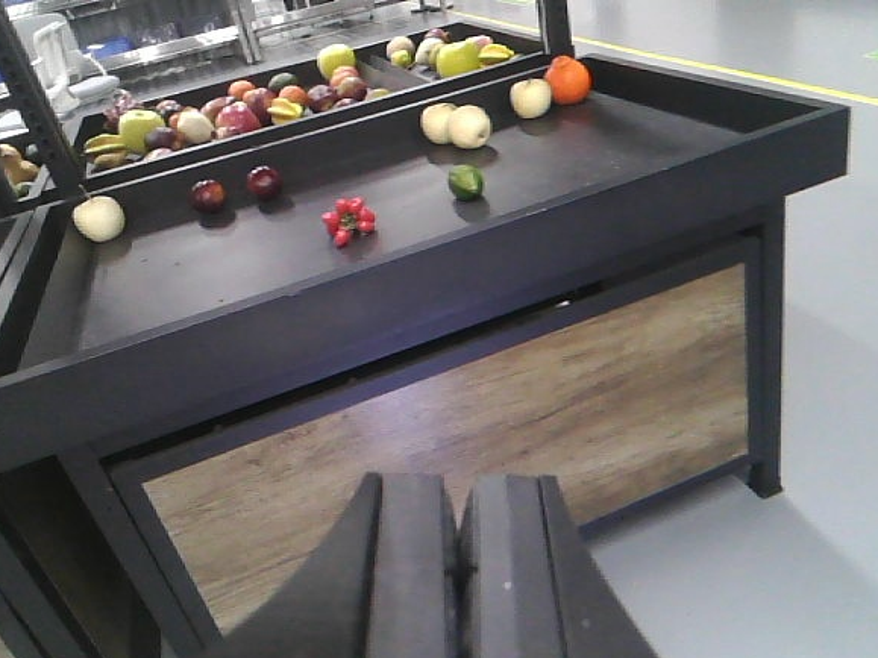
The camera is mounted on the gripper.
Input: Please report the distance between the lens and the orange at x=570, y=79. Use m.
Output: roughly 1.52 m
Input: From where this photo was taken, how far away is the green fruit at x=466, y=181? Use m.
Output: roughly 1.17 m
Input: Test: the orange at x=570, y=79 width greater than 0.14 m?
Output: no
